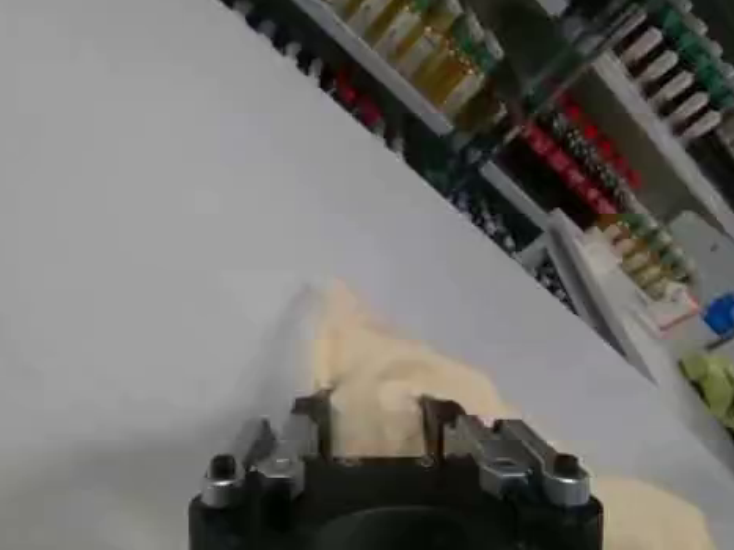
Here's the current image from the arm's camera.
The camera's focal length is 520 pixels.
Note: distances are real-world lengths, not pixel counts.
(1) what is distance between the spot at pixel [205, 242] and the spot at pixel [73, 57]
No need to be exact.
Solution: approximately 12 centimeters
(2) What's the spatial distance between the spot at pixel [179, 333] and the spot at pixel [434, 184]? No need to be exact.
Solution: approximately 114 centimeters
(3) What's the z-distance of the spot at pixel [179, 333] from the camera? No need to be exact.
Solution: approximately 20 centimeters
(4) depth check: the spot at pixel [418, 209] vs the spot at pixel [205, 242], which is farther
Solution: the spot at pixel [418, 209]
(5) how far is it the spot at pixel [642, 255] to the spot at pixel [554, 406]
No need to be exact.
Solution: approximately 133 centimeters
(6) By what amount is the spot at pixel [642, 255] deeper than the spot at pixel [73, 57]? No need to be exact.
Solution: approximately 131 centimeters
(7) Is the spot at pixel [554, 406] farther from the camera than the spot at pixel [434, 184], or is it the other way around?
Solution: the spot at pixel [434, 184]
